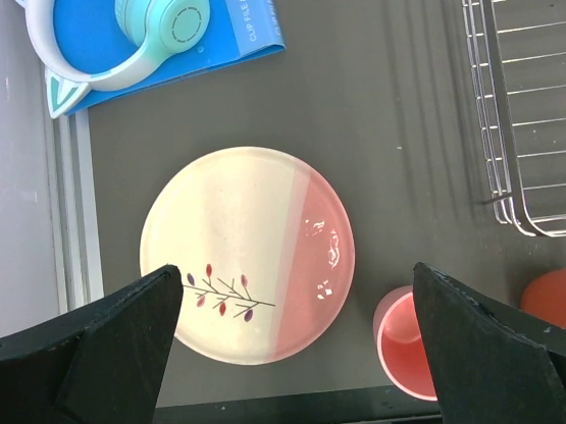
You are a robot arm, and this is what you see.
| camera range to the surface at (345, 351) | 37.8 centimetres |
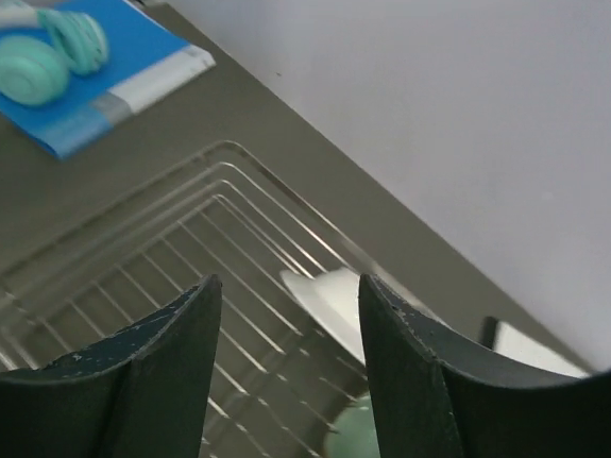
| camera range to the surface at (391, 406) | 10.1 centimetres |
